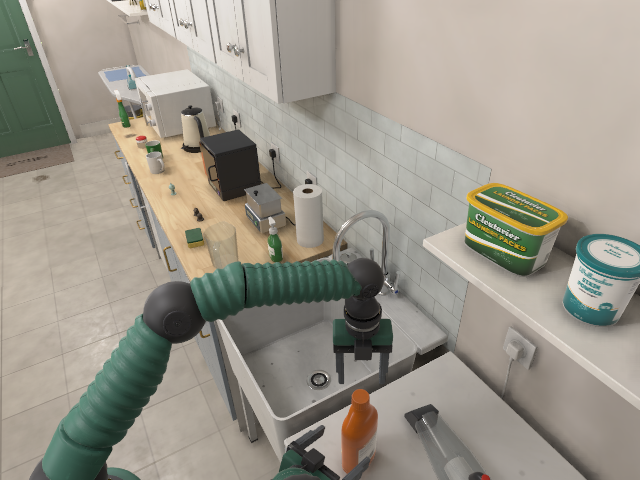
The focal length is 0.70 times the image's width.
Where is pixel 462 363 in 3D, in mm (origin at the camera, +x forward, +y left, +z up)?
(1354, -423, -367)

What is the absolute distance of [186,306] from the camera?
0.66 metres

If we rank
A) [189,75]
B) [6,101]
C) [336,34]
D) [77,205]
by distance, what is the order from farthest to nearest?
[6,101], [77,205], [189,75], [336,34]

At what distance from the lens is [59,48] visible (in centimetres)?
461.8

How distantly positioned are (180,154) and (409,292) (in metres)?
1.67

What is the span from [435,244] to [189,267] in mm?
1072

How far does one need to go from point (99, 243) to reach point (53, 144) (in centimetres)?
220.9

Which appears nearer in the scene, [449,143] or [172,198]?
[449,143]

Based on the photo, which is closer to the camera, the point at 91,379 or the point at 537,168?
the point at 537,168

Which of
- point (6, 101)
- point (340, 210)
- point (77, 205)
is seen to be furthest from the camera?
point (6, 101)

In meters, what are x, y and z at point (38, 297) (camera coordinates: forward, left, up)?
(2.943, 1.816, -0.371)

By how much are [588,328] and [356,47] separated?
3.327 ft

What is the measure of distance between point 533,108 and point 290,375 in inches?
48.26

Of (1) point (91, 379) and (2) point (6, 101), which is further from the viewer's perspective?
(2) point (6, 101)

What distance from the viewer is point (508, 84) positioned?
0.96 metres

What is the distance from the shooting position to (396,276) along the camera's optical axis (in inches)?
58.51

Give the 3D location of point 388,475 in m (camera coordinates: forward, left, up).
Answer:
(1.091, -0.164, -0.563)

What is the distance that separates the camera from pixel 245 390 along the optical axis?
5.266 feet

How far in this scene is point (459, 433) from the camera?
117.3cm

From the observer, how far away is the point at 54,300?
2.91 m

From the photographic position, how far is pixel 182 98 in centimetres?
272.8

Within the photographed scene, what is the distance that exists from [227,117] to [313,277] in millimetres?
2249

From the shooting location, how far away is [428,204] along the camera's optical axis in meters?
1.32
